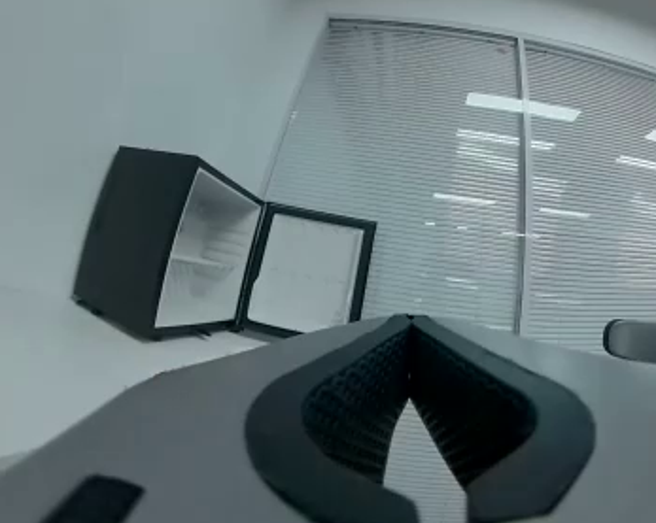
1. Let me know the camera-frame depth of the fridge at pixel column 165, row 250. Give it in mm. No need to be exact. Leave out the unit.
716
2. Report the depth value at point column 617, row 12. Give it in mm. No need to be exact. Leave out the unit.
751
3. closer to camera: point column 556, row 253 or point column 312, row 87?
point column 556, row 253
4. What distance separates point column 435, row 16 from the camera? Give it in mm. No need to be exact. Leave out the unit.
1091
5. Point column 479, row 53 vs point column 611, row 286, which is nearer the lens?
point column 611, row 286
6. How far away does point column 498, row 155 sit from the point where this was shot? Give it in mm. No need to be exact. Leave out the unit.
990
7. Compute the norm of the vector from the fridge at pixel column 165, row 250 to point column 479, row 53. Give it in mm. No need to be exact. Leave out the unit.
1556
